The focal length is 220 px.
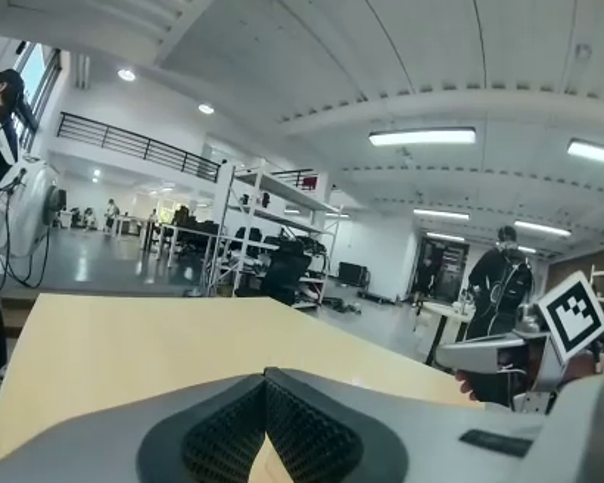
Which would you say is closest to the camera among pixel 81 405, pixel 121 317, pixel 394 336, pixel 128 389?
pixel 81 405

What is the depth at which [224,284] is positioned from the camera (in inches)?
105.86

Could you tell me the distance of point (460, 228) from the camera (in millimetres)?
5486

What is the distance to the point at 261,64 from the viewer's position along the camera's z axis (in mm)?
1960

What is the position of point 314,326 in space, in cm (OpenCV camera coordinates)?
(5.8, 34.5, 87.6)

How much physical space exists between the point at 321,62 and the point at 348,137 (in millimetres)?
1423

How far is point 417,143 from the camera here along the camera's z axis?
293.0 cm

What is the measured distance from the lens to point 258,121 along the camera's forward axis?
9.268 ft

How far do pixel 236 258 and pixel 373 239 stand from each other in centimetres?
414.6

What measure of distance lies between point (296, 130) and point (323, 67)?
108.8 cm

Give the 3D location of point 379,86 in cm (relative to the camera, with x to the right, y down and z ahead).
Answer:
(82.4, -157.2, 205.5)

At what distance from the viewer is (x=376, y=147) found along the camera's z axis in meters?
3.338

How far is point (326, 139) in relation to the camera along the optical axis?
132.92 inches

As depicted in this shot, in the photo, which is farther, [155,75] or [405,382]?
[155,75]

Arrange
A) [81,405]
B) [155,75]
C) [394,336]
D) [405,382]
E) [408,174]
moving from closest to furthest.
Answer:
[81,405], [405,382], [155,75], [394,336], [408,174]

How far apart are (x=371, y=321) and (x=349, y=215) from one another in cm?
304.5

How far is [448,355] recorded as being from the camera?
21.4 centimetres

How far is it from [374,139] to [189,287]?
9.141ft

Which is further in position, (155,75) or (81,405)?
(155,75)

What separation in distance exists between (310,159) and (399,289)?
380.1cm

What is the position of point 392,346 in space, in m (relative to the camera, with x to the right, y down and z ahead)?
(1.290, 1.410, 2.834)

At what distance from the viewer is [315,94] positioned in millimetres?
2386

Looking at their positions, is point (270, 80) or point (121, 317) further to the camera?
point (270, 80)
